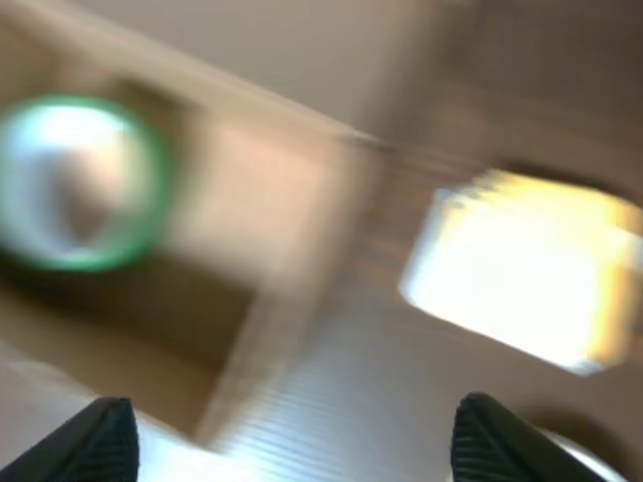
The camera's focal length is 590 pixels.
Input: Can you tell how far point (24, 77) is from the camera, in inches? Answer in JSON.
Output: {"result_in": 12.1}
Input: From this vantage point, how far off is point (464, 196), in inches? Answer in JSON.
Output: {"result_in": 12.2}
Input: Please give distance of point (475, 174) from point (24, 77). Measure in inches. Answer in JSON.
Output: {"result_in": 9.8}
Input: is point (618, 443) further away than 6.8 inches from cam
Answer in JSON.
Output: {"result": true}
Input: What's the camera depth reading for point (410, 341), in inches? Answer in JSON.
Output: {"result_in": 12.6}
Input: Depth to point (486, 368), please. Measure in inches. Answer in JSON.
Output: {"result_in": 12.5}
